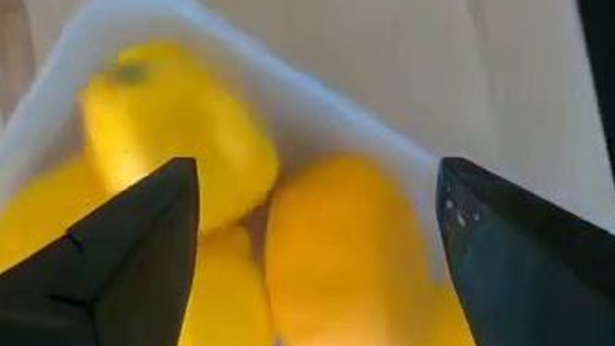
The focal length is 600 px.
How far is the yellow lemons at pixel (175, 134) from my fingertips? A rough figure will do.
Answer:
6 cm.
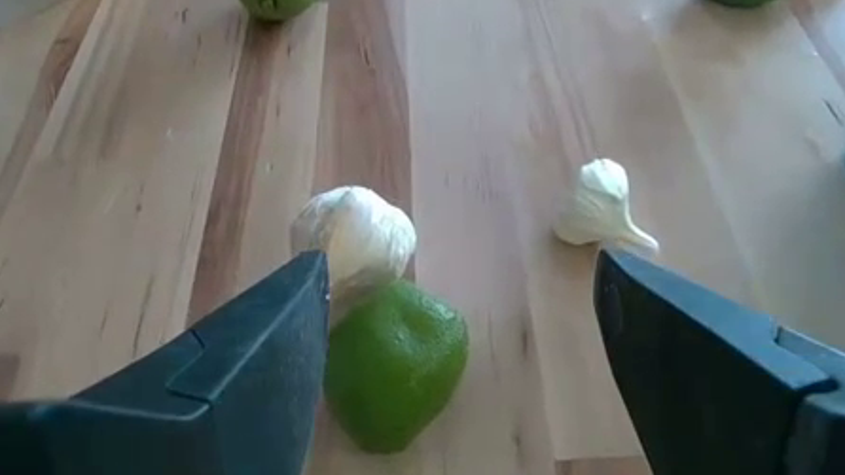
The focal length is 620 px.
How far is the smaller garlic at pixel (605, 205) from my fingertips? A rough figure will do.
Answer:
14 cm.
